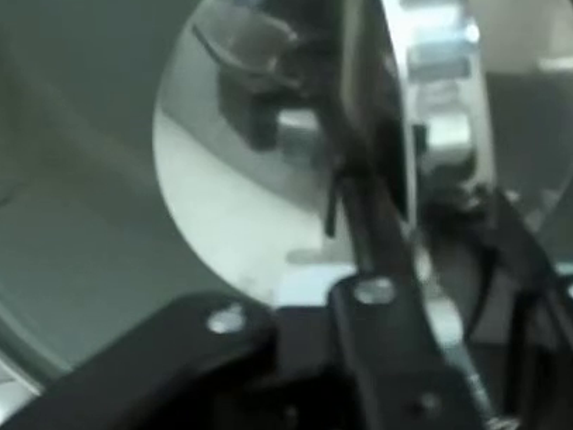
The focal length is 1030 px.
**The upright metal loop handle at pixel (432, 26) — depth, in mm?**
Around 157 mm.

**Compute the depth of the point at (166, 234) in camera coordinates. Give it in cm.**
Around 19.9 cm.

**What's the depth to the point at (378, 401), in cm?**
Around 10.1 cm.

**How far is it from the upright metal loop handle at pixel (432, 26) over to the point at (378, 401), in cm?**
Around 7.4 cm.

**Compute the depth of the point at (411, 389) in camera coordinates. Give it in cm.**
Around 10.3 cm.

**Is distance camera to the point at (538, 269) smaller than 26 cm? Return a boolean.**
True

